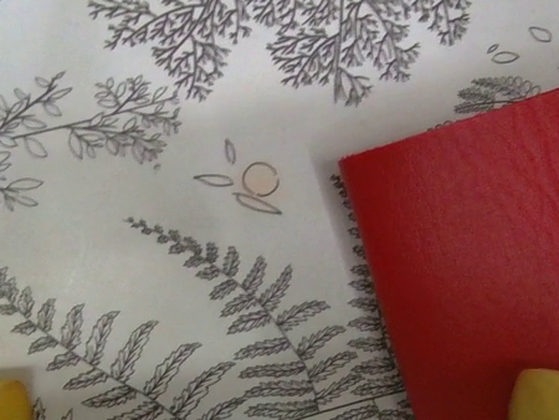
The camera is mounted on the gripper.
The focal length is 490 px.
**Question:** What is the Euclidean distance from the gripper fingertips to the red card? Tell me briefly.
**Answer:** The Euclidean distance from the gripper fingertips to the red card is 58 millimeters.

